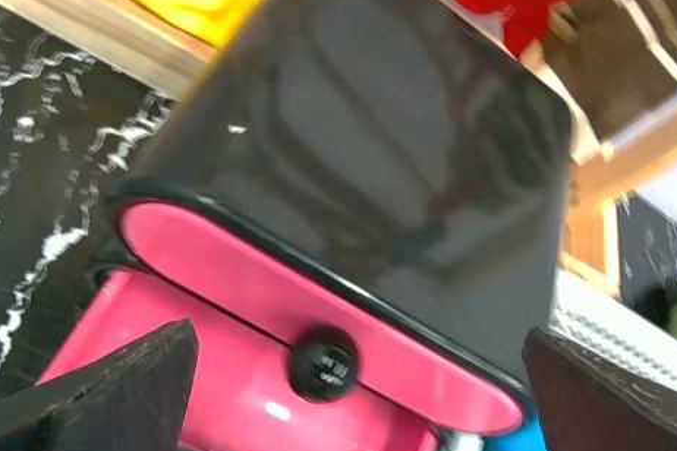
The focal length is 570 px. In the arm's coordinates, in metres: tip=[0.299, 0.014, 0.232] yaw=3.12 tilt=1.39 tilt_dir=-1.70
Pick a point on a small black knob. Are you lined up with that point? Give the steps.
Small black knob: at (321, 360)
Spot straight below the gripper: (207, 442)
Gap right in the image ≈ 0.017 m
Gap up in the image ≈ 0.017 m
Image right, in the arm's axes = (cos(yaw), sin(yaw)) = (cos(3.12), sin(3.12)) = (-1.000, 0.022)
Image up, in the arm's axes = (-sin(yaw), cos(yaw)) = (-0.022, -1.000)
Move = gap right × image right + gap up × image up = 0.017 × (-1.000, 0.022) + 0.017 × (-0.022, -1.000) = (-0.017, -0.017) m
Goal = tip + move = (0.299, 0.014) + (-0.017, -0.017) = (0.282, -0.003) m
Distance to move = √((-0.017)² + (-0.017)²) = 0.024 m
Lined up (within 0.02 m)? 0.024 ≥ 0.02, so no
